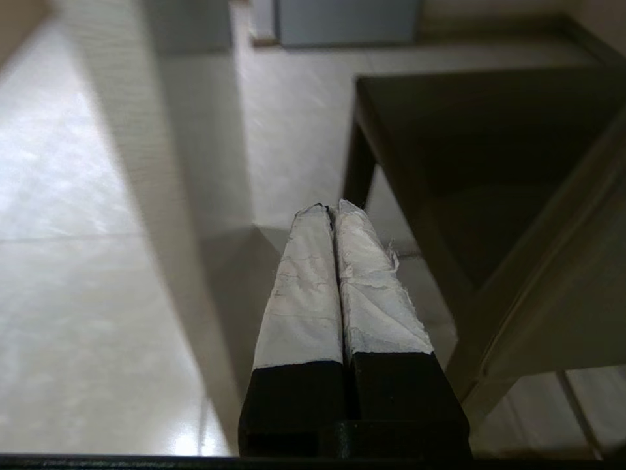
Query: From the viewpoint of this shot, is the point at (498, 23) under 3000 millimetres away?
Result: yep
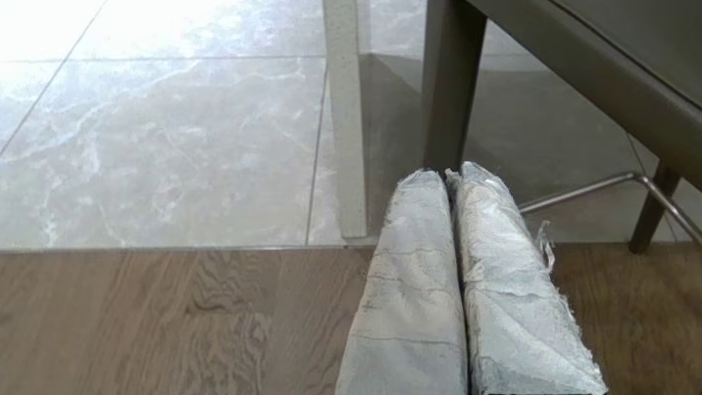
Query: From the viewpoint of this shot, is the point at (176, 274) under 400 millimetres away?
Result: nope
